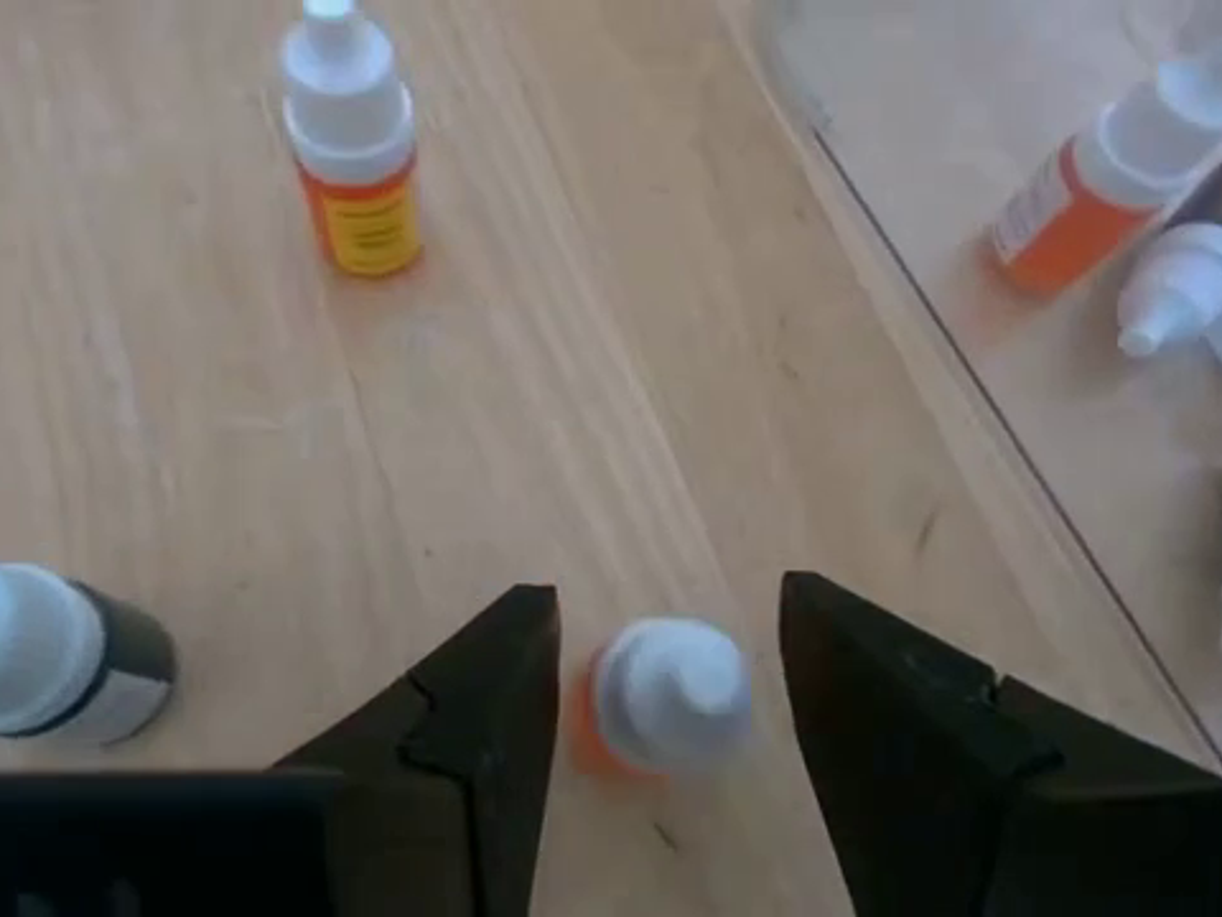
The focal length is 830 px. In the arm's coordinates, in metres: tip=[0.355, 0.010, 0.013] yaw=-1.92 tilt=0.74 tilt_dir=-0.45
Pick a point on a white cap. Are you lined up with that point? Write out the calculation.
White cap: pixel (663, 694)
Where the gripper would land if lowered vertically: (650, 627)
Offset right in the image ≈ -0.005 m
Offset up in the image ≈ -0.015 m
Image right, in the arm's axes = (cos(yaw), sin(yaw)) = (cos(-1.92), sin(-1.92)) = (-0.342, -0.940)
Image up, in the arm's axes = (-sin(yaw), cos(yaw)) = (0.940, -0.342)
Move = offset right * image right + offset up * image up = -0.005 * (-0.342, -0.940) + (-0.015) * (0.940, -0.342) = (-0.012, 0.010) m
New position = tip + move = (0.355, 0.010) + (-0.012, 0.010) = (0.343, 0.020) m
Distance to move = sqrt((-0.012)^2 + 0.010^2) = 0.016 m
Lined up (within 0.02 m)? 0.016 < 0.02, so yes
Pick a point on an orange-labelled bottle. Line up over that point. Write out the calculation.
Orange-labelled bottle: pixel (347, 154)
Where the gripper would land if lowered vertically: (650, 627)
Offset right in the image ≈ -0.046 m
Offset up in the image ≈ 0.058 m
Image right, in the arm's axes = (cos(yaw), sin(yaw)) = (cos(-1.92), sin(-1.92)) = (-0.342, -0.940)
Image up, in the arm's axes = (-sin(yaw), cos(yaw)) = (0.940, -0.342)
Move = offset right * image right + offset up * image up = -0.046 * (-0.342, -0.940) + 0.058 * (0.940, -0.342) = (0.070, 0.023) m
New position = tip + move = (0.355, 0.010) + (0.070, 0.023) = (0.425, 0.033) m
Distance to move = sqrt(0.070^2 + 0.023^2) = 0.074 m
Already lined up (within 0.02 m)? 0.074 >= 0.02, so no
